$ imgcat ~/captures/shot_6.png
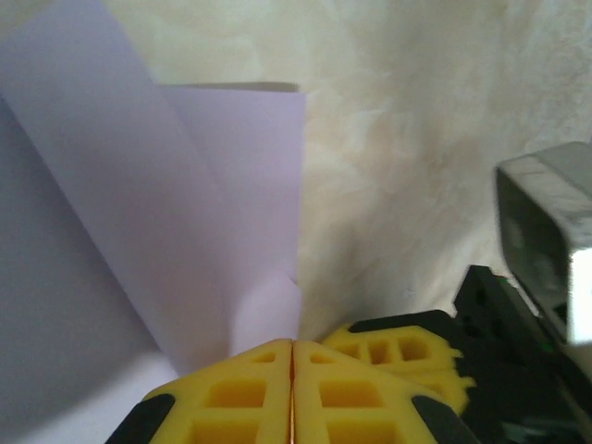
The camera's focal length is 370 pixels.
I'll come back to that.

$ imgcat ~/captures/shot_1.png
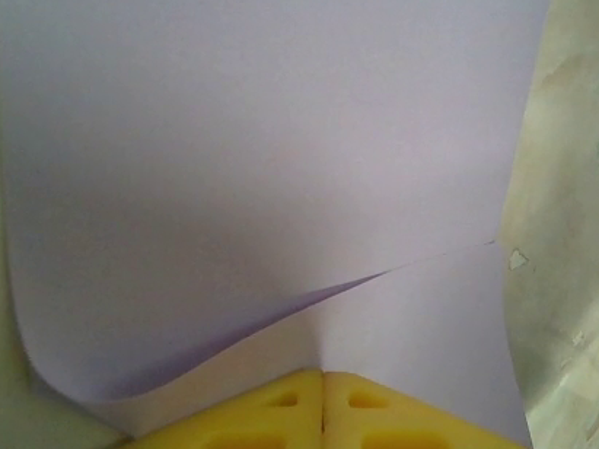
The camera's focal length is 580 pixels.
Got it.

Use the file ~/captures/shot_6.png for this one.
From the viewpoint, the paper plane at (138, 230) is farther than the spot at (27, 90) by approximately 2.0 centimetres.
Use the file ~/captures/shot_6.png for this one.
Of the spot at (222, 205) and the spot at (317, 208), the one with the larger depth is the spot at (317, 208).
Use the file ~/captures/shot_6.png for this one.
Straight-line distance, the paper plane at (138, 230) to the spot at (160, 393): 3.6 centimetres.
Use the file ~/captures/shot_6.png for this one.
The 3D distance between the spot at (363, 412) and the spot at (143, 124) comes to 7.1 centimetres.
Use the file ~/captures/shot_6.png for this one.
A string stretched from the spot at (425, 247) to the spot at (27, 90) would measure 18.0 centimetres.
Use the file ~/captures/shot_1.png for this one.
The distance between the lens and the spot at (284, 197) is 7.8 centimetres.
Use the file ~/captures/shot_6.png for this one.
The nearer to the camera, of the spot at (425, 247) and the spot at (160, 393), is the spot at (160, 393).
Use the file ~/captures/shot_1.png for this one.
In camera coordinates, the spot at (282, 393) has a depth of 8.4 centimetres.
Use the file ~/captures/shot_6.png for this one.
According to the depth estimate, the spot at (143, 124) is 7.7 centimetres from the camera.
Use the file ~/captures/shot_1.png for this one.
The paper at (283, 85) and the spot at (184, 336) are 3.4 centimetres apart.
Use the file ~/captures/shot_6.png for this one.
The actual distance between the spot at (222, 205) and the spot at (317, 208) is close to 3.9 centimetres.
